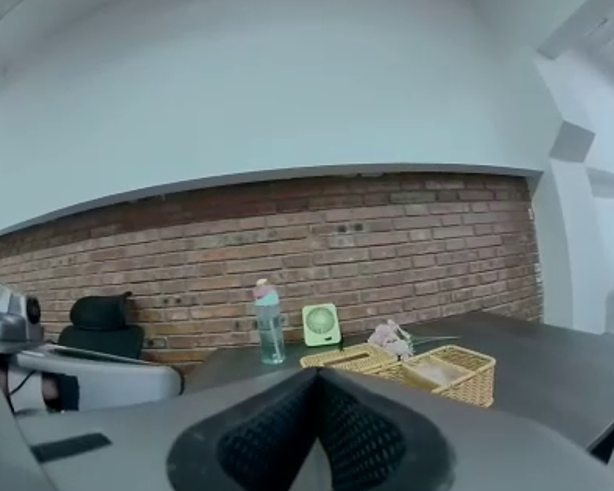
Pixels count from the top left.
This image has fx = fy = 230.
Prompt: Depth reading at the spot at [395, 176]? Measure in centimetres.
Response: about 100.8cm

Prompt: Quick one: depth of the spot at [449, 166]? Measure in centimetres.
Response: about 90.0cm

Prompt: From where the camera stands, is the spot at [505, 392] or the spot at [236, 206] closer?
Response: the spot at [505, 392]

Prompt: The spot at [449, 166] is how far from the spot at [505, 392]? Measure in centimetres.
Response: about 89.1cm

